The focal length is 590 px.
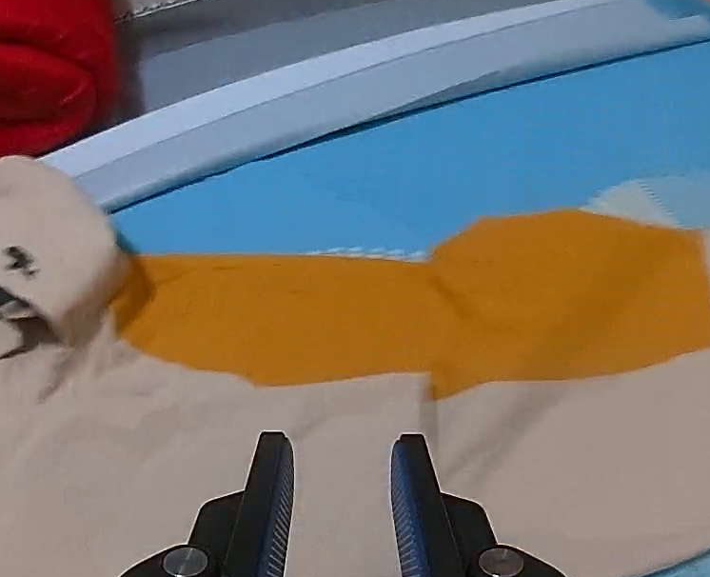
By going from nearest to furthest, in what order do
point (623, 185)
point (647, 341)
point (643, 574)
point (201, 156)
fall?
point (643, 574), point (647, 341), point (623, 185), point (201, 156)

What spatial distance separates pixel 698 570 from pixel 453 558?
0.801 ft

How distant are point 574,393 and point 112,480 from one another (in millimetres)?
273

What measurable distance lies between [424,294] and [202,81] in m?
0.478

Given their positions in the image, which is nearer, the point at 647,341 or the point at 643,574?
the point at 643,574

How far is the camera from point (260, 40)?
0.785m

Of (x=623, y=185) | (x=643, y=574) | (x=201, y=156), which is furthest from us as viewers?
(x=201, y=156)

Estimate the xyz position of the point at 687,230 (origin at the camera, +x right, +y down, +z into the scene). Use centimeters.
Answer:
(24.8, -4.3, 38.8)

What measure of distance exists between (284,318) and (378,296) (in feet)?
0.210

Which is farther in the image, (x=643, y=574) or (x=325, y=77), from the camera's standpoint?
(x=325, y=77)

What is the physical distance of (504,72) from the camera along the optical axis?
23.36 inches

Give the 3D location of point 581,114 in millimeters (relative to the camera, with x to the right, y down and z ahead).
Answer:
(227, -174, 542)

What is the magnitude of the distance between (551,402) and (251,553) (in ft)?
0.853

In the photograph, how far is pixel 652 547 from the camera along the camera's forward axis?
0.798 ft

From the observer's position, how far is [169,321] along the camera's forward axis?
15.62 inches

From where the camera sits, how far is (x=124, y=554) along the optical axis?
280 mm

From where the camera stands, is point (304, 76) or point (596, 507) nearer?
point (596, 507)

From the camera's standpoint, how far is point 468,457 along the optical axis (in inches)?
11.54

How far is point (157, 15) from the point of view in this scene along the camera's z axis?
3.157 feet

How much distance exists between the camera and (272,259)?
0.425m

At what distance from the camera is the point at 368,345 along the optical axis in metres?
0.366

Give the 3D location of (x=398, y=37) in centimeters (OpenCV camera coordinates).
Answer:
(5.5, -30.9, 68.1)

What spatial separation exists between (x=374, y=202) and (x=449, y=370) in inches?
7.35
